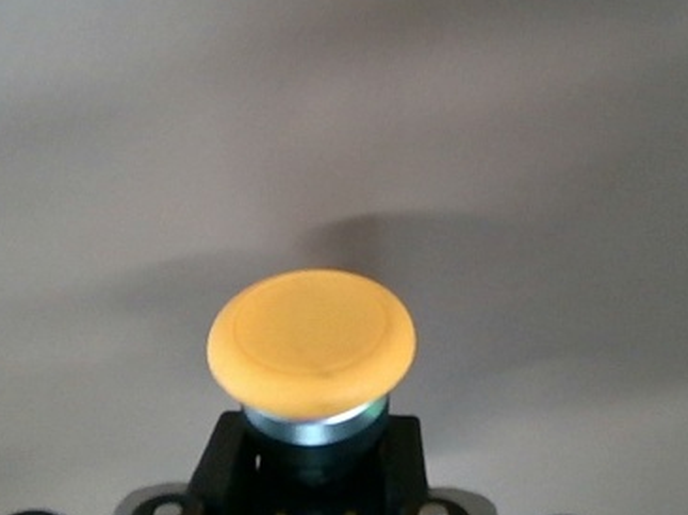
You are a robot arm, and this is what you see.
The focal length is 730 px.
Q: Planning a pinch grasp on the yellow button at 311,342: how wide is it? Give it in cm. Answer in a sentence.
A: The estimated width of the yellow button at 311,342 is 3.8 cm.
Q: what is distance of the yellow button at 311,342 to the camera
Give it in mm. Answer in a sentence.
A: The yellow button at 311,342 is at a depth of 135 mm.
